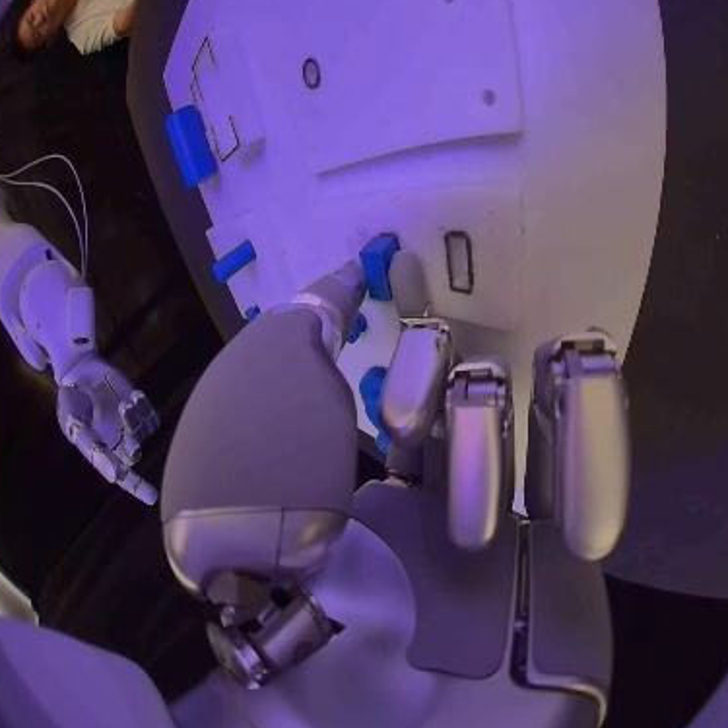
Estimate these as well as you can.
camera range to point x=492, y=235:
91 millimeters
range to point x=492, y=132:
69 millimeters
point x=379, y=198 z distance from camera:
114 millimeters
